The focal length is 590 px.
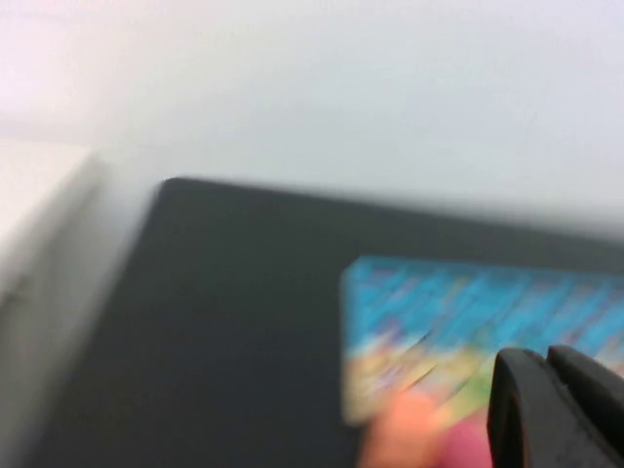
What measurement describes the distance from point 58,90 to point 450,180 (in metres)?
0.374

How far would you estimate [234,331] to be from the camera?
1.254 ft

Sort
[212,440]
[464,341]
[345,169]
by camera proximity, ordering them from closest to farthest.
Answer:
1. [212,440]
2. [464,341]
3. [345,169]

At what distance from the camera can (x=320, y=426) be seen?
32.9 centimetres

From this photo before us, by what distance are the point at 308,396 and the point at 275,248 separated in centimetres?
16.0

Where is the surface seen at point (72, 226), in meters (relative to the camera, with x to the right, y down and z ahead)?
(-0.244, -0.013, 0.604)

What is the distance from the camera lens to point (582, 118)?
1.792 feet

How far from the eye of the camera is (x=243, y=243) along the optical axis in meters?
0.477

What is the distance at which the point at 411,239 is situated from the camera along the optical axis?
1.758 feet

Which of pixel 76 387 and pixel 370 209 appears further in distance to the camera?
pixel 370 209

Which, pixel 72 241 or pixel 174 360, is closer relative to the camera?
pixel 174 360

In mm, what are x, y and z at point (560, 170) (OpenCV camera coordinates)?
(236, -66, 574)

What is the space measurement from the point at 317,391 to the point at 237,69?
30.1 cm

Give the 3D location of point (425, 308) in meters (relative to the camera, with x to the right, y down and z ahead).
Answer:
(0.084, 0.052, 0.446)

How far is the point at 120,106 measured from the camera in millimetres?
544

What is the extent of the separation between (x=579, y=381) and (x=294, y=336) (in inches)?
11.80

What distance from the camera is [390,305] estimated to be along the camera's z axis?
0.440m

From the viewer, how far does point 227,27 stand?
502mm

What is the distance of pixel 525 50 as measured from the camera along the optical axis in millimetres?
513

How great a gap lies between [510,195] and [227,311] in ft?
1.078

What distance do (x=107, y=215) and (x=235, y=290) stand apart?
0.789ft

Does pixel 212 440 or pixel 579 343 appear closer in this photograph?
pixel 212 440

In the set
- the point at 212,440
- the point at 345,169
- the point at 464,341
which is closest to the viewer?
the point at 212,440
